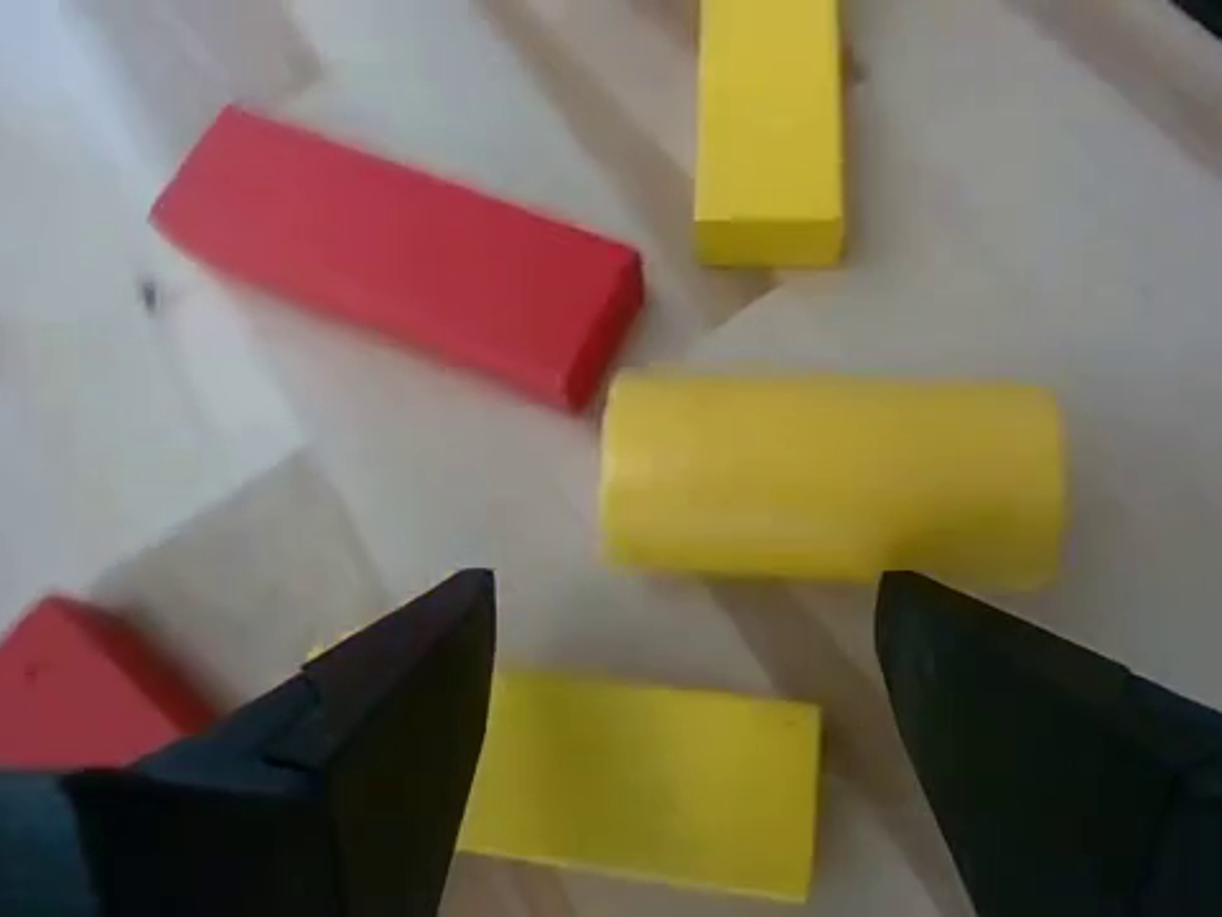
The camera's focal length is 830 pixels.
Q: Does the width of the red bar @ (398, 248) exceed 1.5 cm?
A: yep
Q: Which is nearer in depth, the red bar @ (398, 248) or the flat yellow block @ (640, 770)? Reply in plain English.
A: I'd say the flat yellow block.
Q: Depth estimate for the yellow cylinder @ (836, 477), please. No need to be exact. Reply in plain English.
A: The yellow cylinder @ (836, 477) sits about 11 cm away.
